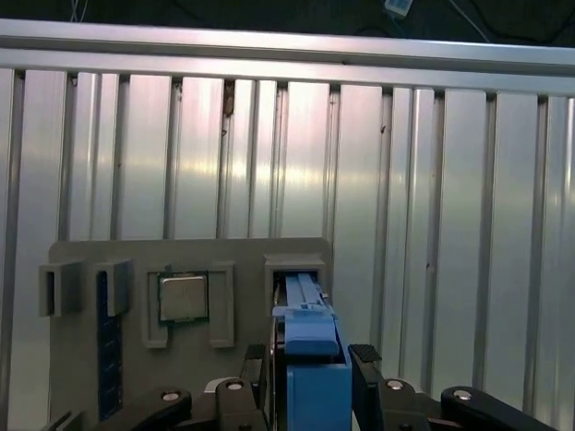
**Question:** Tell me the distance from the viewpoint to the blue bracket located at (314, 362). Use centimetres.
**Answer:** 11.7

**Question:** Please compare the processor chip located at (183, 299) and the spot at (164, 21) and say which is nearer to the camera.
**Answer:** processor chip located at (183, 299)

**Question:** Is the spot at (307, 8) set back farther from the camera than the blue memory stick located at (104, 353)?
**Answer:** Yep.

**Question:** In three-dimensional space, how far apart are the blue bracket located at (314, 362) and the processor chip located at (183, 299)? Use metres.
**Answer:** 0.162

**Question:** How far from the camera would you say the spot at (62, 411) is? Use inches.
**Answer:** 10.3

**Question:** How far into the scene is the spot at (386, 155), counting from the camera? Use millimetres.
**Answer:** 281

